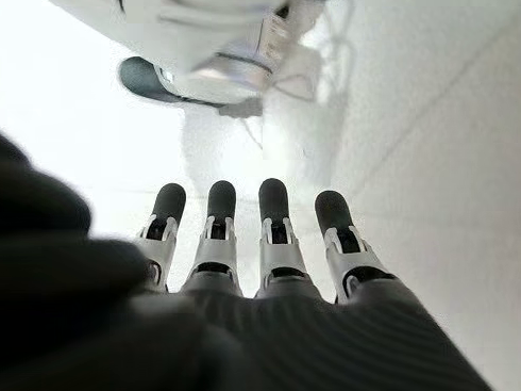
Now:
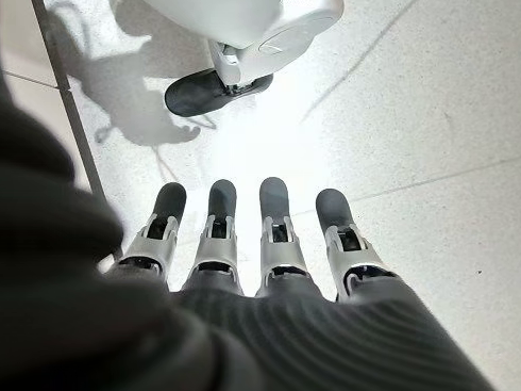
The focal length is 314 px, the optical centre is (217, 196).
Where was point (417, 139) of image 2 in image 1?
[274, 164]
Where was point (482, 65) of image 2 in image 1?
[354, 115]
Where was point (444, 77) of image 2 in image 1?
[315, 115]
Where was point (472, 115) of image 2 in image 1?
[330, 159]
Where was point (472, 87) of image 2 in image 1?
[338, 133]
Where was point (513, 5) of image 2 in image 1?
[405, 65]
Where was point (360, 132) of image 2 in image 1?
[226, 141]
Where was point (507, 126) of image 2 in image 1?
[360, 181]
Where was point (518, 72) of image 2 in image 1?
[387, 133]
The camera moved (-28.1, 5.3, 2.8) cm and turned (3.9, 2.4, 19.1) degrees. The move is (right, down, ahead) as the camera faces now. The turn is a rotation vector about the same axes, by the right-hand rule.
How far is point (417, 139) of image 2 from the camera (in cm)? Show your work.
Match in image 1: (274, 164)
Lens distortion: small
Corrected for the turn = (274, 164) rotated by (-3.9, -2.4, -19.1) degrees = (251, 171)
Parallax in x = 251 - 417 = -166 px
Pixels from centre = 251 - 217 = 34 px
Depth = (focal length * move right - pixels from centre * move ahead) / parallax = (314 * (-28.1) - 34 * 2.8) / (-166) = (-8823.4 - 95.2) / (-166) = -8918.6 / (-166) = 53.7 cm
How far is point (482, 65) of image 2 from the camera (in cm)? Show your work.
Match in image 1: (354, 115)
Lens distortion: small
Corrected for the turn = (354, 115) rotated by (-3.9, -2.4, -19.1) degrees = (307, 101)
Parallax in x = 307 - 482 = -175 px
Pixels from centre = 307 - 217 = 90 px
Depth = (focal length * move right - pixels from centre * move ahead) / parallax = (314 * (-28.1) - 90 * 2.8) / (-175) = (-8823.4 - 252) / (-175) = -9075.4 / (-175) = 51.9 cm
